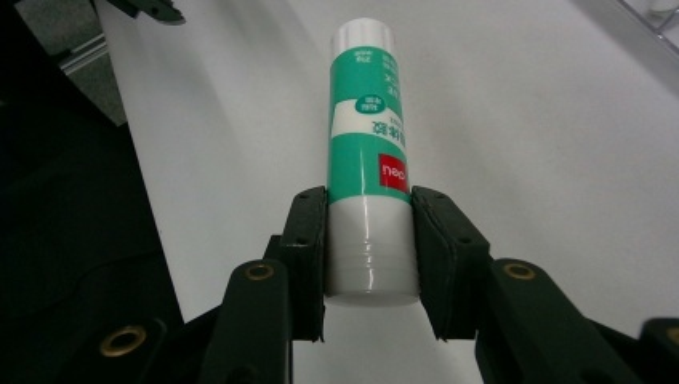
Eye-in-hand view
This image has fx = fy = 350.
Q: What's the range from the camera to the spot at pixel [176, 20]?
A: 6.3 inches
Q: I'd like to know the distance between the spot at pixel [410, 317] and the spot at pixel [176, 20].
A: 6.8 inches
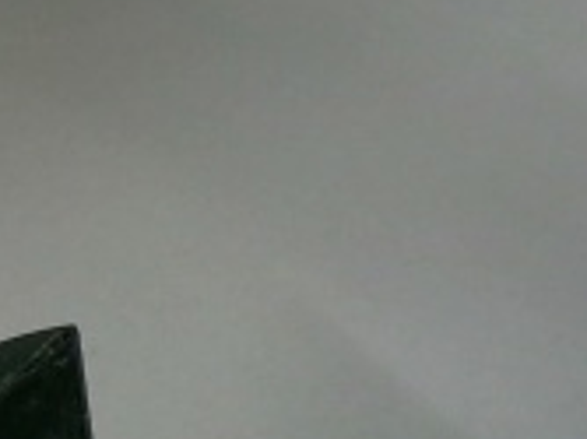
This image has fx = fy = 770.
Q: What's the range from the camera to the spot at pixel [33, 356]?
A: 3.3 inches
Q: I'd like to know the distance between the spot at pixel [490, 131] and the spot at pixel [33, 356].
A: 4.6 inches
